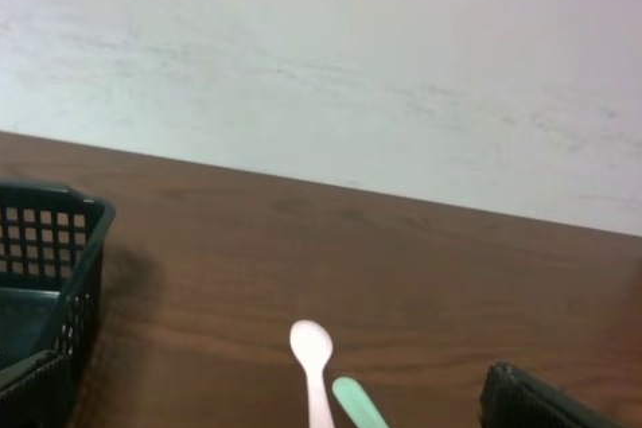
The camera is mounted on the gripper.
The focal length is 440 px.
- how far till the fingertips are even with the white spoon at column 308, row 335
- Something like 21.5cm.
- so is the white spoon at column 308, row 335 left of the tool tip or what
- No
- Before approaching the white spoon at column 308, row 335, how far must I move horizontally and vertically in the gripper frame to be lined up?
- Move 2.7cm right and 15.1cm down.
